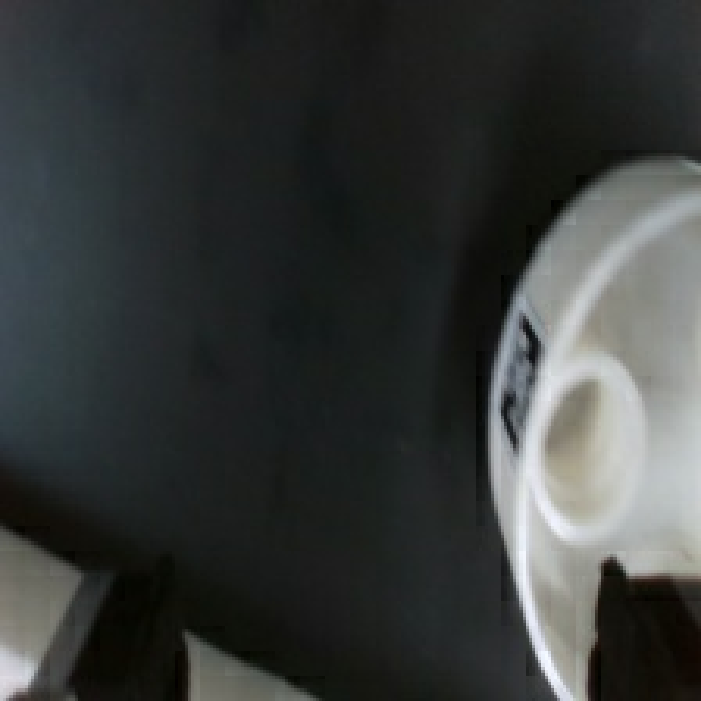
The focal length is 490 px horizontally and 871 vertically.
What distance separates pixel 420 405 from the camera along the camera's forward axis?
170 mm

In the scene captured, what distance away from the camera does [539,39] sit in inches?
5.86

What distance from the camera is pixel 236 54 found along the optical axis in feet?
0.501

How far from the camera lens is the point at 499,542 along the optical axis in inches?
7.02

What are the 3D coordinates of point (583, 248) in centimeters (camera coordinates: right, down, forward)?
(6.5, -1.5, 14.2)

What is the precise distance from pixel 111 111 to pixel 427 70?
100mm

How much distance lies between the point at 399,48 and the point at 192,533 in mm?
120

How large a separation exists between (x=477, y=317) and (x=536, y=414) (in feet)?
0.114

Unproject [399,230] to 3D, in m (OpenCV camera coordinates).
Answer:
(0.014, -0.021, 0.160)

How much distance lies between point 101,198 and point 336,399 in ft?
0.280

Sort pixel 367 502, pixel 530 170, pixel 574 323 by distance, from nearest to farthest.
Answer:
pixel 574 323, pixel 530 170, pixel 367 502

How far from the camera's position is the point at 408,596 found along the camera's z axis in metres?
0.183

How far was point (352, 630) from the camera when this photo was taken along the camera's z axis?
187 mm

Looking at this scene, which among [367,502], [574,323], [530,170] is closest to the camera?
[574,323]

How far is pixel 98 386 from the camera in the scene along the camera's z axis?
173mm

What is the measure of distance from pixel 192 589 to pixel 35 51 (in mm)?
115

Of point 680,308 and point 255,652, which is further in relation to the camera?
point 255,652

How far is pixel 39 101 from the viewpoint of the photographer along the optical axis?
157 millimetres

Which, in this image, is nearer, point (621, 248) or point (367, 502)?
point (621, 248)

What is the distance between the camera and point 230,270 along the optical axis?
164 mm

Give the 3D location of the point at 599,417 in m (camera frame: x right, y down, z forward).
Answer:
(0.077, 0.013, 0.157)

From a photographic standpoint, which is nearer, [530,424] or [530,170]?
[530,424]
